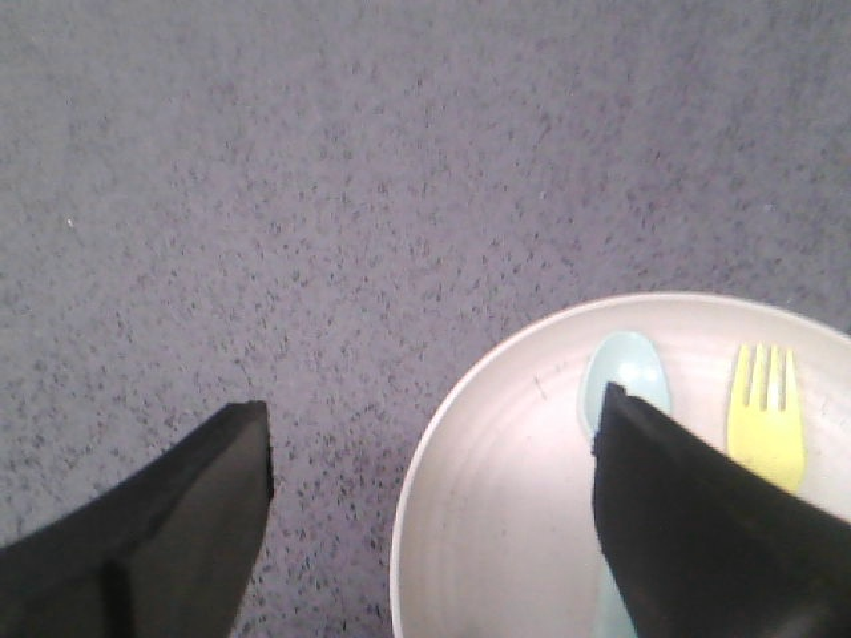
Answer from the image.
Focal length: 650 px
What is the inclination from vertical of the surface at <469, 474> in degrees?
52
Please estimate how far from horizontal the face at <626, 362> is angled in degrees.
15
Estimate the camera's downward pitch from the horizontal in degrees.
59
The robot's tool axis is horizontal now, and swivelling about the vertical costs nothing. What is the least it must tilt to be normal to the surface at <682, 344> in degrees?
42
